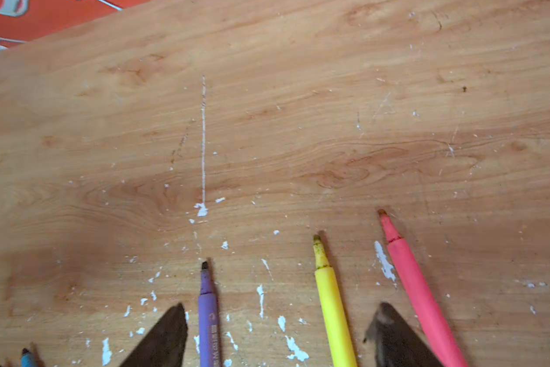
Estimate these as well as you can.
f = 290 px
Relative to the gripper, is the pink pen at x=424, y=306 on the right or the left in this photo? right
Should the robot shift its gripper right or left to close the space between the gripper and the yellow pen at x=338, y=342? right
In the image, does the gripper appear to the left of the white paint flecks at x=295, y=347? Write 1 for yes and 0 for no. 1
